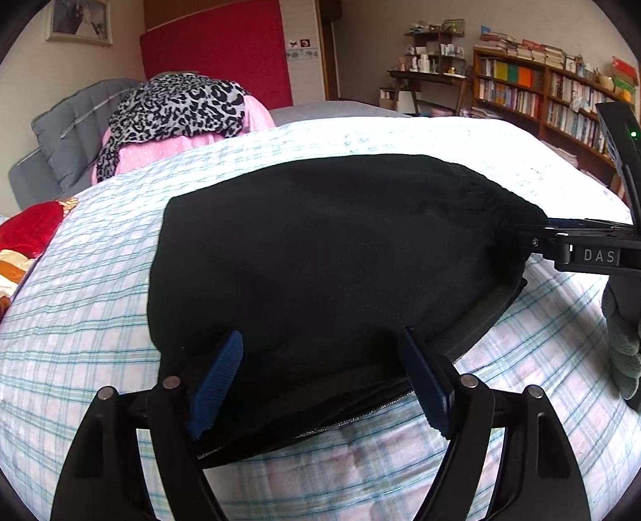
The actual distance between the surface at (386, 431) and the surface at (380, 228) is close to 116 mm.
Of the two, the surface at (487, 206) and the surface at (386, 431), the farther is the surface at (487, 206).
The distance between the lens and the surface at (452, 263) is 136 mm.
